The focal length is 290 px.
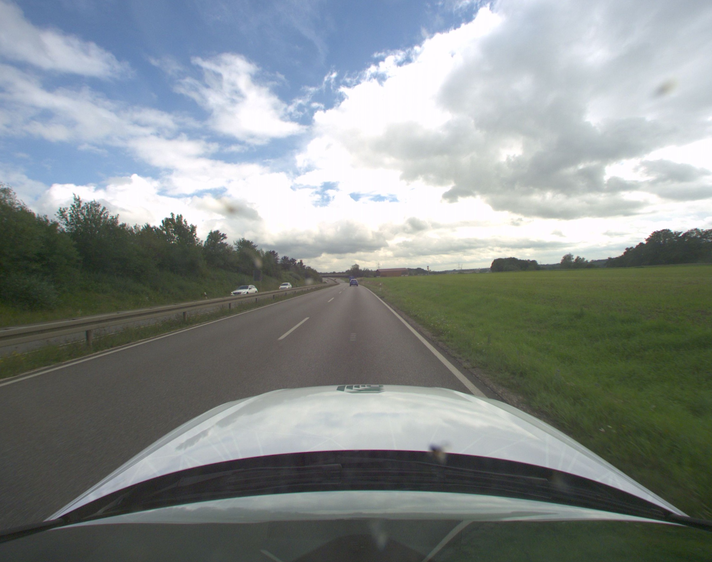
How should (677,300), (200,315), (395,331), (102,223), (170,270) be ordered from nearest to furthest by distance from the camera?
1. (395,331)
2. (677,300)
3. (200,315)
4. (102,223)
5. (170,270)

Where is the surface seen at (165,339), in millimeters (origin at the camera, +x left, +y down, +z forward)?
(5285, 1590, 7925)

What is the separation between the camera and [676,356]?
500 centimetres

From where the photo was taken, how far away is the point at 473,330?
809 cm

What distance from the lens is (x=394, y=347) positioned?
6236 millimetres

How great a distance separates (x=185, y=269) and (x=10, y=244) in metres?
22.9

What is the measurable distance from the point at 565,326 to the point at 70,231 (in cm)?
3505

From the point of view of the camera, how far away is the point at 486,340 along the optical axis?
6218mm

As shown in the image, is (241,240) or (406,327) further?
(241,240)

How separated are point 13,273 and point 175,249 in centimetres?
1972

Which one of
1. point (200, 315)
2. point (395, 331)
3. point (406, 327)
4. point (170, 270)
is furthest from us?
point (170, 270)

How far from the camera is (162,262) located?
37.2 meters

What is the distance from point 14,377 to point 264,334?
455 centimetres

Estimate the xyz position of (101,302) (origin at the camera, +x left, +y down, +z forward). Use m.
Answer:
(20.45, 1.72, 22.92)

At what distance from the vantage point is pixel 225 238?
55.3m

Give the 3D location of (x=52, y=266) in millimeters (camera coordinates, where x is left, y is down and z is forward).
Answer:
(23451, -1143, 22001)

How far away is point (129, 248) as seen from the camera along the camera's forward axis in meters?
27.3

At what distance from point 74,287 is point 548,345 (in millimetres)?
31342

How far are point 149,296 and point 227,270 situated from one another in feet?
100

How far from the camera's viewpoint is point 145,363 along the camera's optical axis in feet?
18.1

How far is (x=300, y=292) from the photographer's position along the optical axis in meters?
32.0

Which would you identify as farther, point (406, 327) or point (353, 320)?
point (353, 320)
